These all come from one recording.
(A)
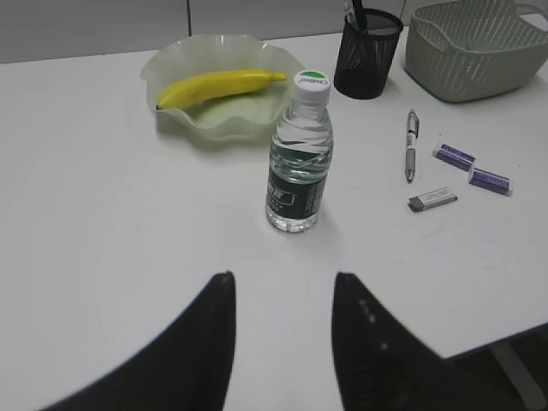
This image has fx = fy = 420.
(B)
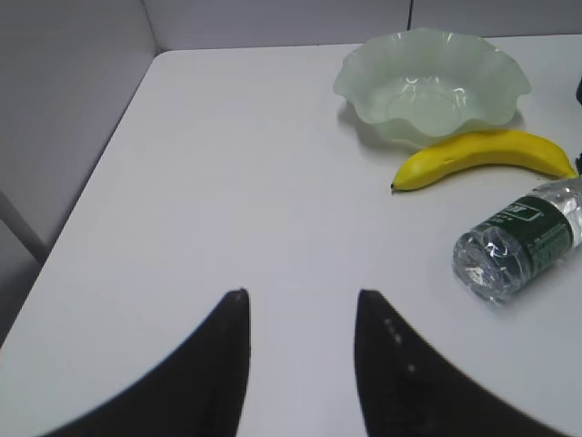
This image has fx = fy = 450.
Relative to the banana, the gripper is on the left.
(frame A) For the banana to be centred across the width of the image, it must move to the right.
